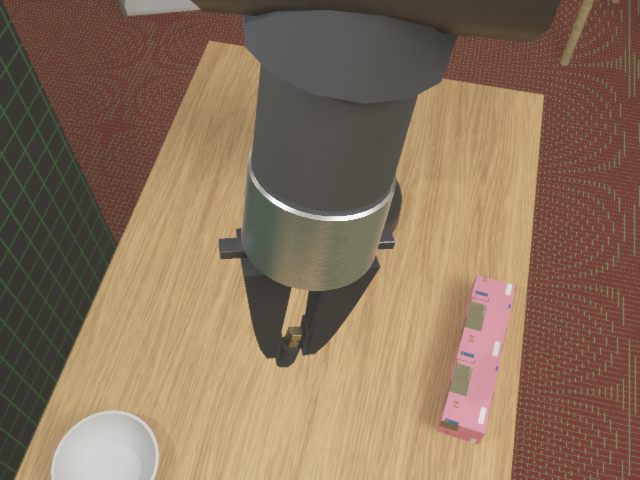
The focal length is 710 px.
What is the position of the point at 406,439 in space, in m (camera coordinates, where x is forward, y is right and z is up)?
(0.756, 0.092, -0.212)

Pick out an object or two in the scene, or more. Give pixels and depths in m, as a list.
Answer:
- plug [290,347]: 0.435 m

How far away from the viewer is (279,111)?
0.28 meters

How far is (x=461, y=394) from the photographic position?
741 mm

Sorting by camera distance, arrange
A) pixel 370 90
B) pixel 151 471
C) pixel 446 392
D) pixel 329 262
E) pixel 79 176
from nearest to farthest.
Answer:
pixel 370 90
pixel 329 262
pixel 151 471
pixel 446 392
pixel 79 176

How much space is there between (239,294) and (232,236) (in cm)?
8.3

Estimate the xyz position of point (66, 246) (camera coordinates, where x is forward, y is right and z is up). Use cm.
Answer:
(149.0, -53.1, -1.4)

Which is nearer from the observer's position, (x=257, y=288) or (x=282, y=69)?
(x=282, y=69)

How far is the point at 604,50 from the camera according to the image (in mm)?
2366

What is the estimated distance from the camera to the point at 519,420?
5.608 ft

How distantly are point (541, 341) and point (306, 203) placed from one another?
1.64 meters

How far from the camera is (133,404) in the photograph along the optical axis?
2.550 ft

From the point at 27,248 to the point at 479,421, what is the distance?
3.132ft

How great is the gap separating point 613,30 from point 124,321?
216.0 cm

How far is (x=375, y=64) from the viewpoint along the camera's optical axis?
247mm

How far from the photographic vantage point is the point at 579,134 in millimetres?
2177

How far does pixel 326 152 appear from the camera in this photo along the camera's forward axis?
0.29m

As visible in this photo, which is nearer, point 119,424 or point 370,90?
point 370,90
